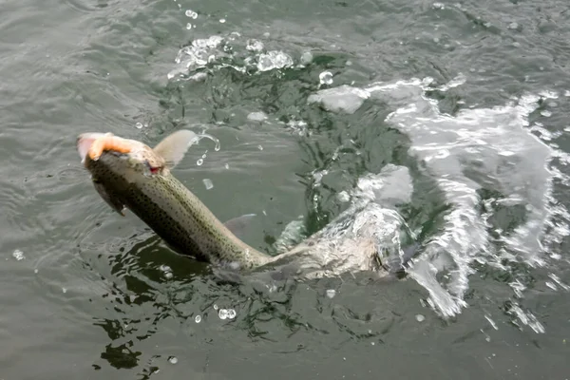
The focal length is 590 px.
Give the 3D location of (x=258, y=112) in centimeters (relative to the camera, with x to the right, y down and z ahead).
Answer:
(-29, -85, 647)

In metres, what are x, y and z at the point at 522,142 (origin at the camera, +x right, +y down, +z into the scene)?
(2.53, -0.50, 6.30)

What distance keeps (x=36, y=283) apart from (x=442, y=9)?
19.5 ft

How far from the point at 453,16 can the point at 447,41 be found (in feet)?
1.61

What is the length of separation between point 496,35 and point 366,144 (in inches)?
107

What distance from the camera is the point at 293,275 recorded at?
4871mm

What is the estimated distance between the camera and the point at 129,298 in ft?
15.9

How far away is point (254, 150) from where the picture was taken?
6070 mm

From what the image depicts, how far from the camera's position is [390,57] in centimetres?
727

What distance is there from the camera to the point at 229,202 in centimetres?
559

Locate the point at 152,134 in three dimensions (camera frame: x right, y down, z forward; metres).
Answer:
(-1.39, -0.58, 6.23)

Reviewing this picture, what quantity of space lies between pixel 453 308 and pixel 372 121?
2.42 m

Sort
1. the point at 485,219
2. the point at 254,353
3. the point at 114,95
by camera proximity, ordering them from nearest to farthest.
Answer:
the point at 254,353 → the point at 485,219 → the point at 114,95

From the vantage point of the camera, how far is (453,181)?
5895 millimetres

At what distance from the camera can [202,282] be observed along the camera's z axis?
4.89 m

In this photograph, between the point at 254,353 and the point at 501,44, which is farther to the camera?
the point at 501,44

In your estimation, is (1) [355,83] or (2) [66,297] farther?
(1) [355,83]

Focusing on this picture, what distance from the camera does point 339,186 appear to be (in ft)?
18.7

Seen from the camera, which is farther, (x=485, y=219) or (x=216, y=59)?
(x=216, y=59)

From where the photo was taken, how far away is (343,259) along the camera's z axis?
4.98 m

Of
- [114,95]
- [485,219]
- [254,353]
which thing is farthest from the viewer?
[114,95]

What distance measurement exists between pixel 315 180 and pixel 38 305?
2695 mm

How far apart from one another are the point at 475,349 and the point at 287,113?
3181 mm
